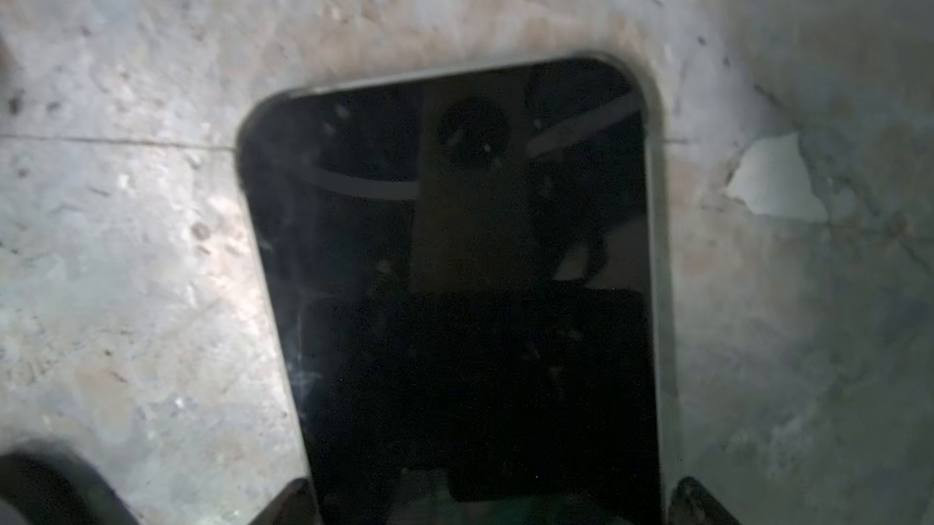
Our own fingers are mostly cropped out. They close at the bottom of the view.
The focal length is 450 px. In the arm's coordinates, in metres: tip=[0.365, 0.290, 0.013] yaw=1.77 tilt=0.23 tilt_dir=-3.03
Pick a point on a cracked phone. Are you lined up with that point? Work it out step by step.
Cracked phone: pixel (449, 198)
Where the gripper would land: (482, 500)
Error right in the picture ≈ -0.005 m
Error up in the picture ≈ 0.060 m
Picture right, in the arm's axes = (cos(yaw), sin(yaw)) = (cos(1.77), sin(1.77)) = (-0.198, 0.980)
Picture up, in the arm's axes = (-sin(yaw), cos(yaw)) = (-0.980, -0.198)
Move = error right × picture right + error up × picture up = -0.005 × (-0.198, 0.980) + 0.060 × (-0.980, -0.198) = (-0.058, -0.017) m
New position = tip + move = (0.365, 0.290) + (-0.058, -0.017) = (0.307, 0.273) m
Distance to move = √((-0.058)² + (-0.017)²) = 0.060 m
Lined up (within 0.02 m)? 0.060 ≥ 0.02, so no
